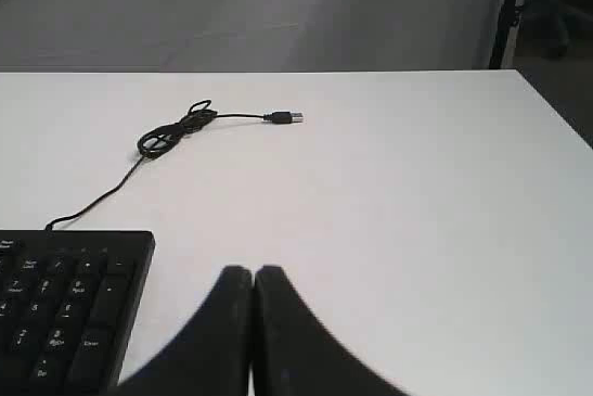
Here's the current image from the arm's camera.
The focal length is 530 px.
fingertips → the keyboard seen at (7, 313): 0.235 metres
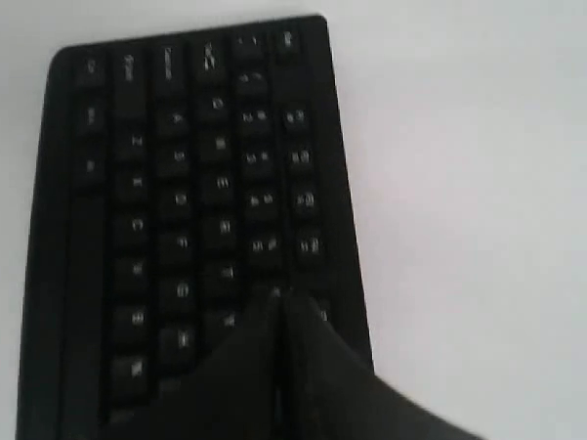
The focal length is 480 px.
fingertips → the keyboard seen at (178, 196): 0.108 metres
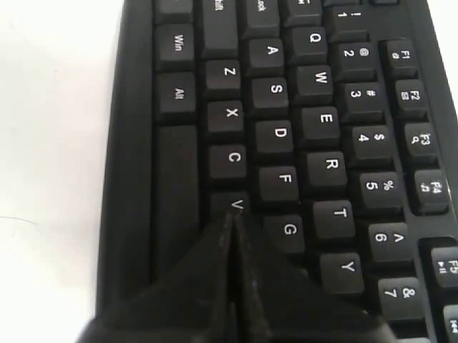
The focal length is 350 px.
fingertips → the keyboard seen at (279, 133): 0.051 metres
